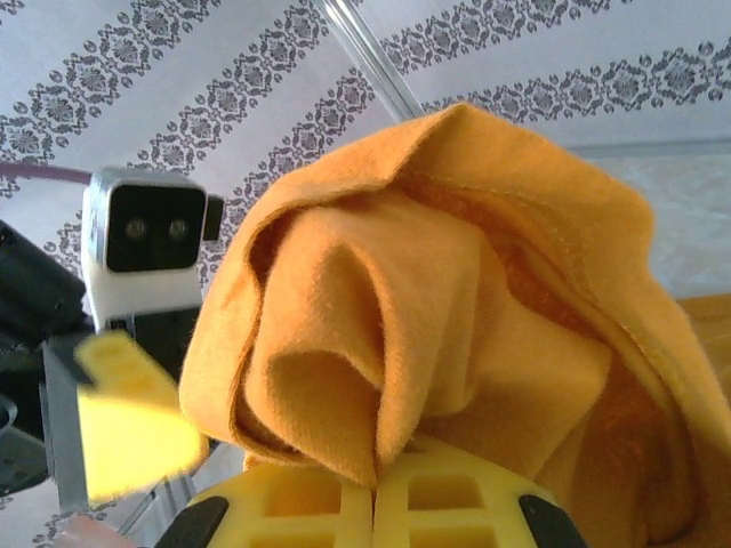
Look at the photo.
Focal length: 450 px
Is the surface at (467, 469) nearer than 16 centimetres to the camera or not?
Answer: Yes
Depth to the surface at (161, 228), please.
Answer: 19.6 centimetres
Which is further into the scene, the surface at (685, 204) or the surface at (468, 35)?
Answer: The surface at (468, 35)
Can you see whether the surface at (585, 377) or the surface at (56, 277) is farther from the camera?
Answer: The surface at (56, 277)
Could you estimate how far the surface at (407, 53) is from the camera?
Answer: 74.6 centimetres
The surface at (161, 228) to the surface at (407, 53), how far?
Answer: 67.4 centimetres
